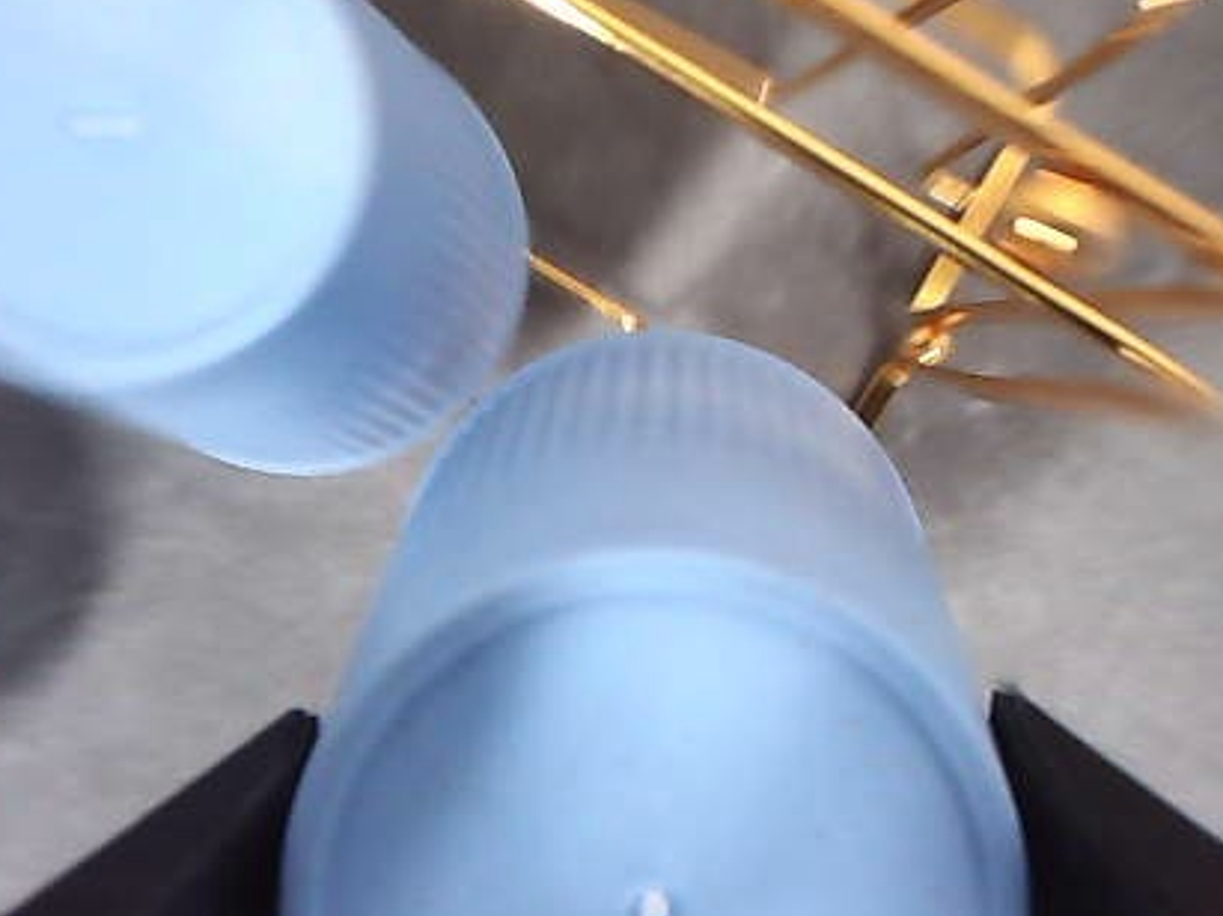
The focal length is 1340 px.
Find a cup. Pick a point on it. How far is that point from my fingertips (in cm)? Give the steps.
Where the fingertips would meet: pixel (659, 752), depth ≈ 12.3 cm
Cup: pixel (656, 863), depth ≈ 9.8 cm
Ahead = object depth − fingertip depth = 9.8 − 12.3 = -2.5 cm
Right of the fingertips ≈ 0.0 cm
Down from the fingertips ≈ 0.2 cm
Distance = √(ahead² + right² + down²) = √((-2.5)² + 0.0² + 0.2²) = 2.5 cm
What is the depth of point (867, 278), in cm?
28.8
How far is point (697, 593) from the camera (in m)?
0.095
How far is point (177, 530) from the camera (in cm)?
29.5
